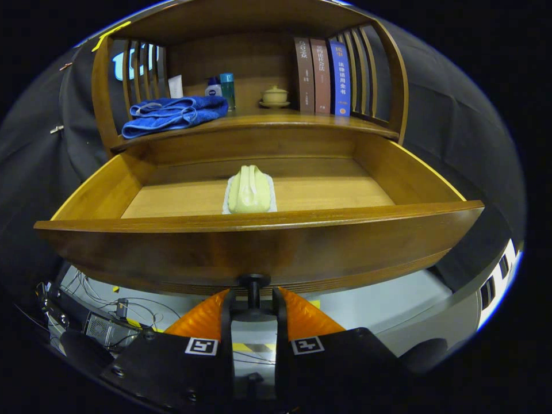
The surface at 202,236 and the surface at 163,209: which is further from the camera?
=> surface at 163,209
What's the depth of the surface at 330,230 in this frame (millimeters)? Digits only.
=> 103
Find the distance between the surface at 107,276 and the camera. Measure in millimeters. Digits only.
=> 122
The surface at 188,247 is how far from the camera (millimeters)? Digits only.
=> 101
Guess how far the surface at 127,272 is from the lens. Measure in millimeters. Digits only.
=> 119
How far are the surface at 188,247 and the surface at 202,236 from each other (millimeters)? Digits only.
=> 16
